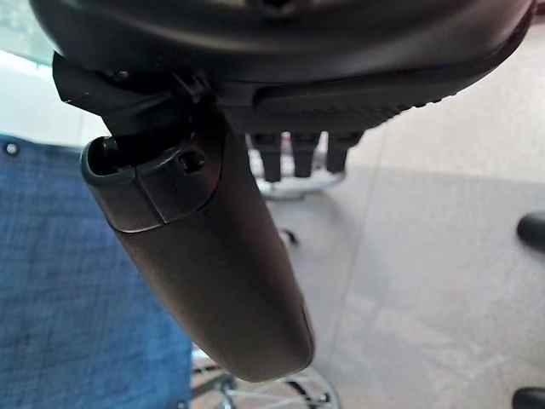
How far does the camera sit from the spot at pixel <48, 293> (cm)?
35.2 centimeters
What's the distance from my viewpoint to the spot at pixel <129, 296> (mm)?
421 millimeters
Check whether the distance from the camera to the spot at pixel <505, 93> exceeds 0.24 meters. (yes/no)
yes
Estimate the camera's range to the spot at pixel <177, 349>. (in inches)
18.9 inches
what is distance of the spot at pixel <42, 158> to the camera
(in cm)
35.0 centimeters
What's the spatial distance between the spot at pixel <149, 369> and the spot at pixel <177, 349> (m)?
0.053 meters
